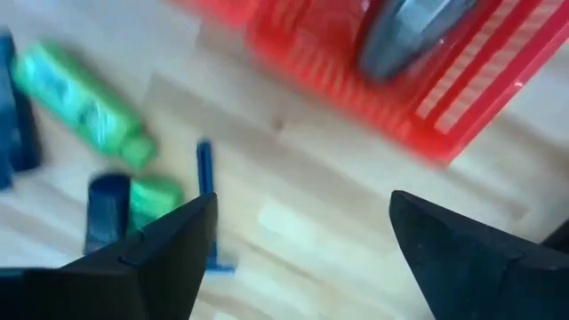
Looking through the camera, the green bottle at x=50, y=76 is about 179 mm away.
